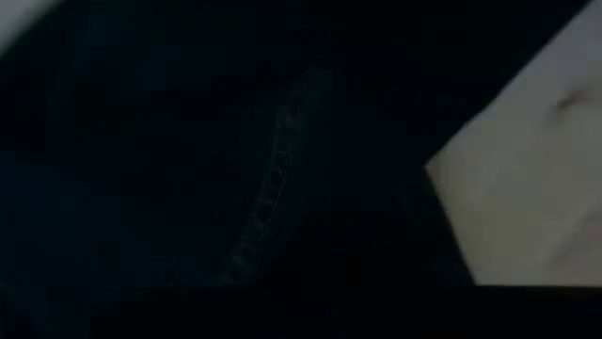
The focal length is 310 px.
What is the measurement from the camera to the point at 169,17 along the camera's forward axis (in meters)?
0.141

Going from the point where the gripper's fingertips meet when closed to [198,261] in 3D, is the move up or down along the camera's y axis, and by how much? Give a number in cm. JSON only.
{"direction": "down", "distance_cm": 2.7}

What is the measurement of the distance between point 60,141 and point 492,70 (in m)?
0.212

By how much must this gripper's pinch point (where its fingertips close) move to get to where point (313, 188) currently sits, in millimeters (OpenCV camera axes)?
(-5, -11, 39)

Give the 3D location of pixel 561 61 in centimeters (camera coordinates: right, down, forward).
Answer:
(11.3, -4.8, 13.2)

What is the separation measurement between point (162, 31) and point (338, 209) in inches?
4.67

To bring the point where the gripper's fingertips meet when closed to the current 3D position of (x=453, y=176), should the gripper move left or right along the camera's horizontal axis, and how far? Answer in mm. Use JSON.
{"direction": "right", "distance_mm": 61}

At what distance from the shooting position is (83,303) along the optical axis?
0.547 ft

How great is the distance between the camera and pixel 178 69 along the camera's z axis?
14.4 cm

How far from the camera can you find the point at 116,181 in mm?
155

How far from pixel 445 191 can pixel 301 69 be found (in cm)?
8.9

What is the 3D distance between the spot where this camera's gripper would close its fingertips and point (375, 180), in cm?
4.6

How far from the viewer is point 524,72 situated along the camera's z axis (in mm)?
133

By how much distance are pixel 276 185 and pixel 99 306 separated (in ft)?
0.397

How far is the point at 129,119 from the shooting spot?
15.0cm

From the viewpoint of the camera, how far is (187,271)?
6.29 inches

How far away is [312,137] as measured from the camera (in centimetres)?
14.5

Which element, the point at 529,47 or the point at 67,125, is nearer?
the point at 529,47

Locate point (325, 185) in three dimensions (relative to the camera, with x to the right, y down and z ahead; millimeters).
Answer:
(11, 7, 148)

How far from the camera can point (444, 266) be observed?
15.0 cm

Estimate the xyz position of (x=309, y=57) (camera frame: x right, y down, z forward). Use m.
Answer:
(0.003, -0.052, 0.139)

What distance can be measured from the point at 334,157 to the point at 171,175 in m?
0.082

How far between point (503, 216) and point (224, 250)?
0.139 metres
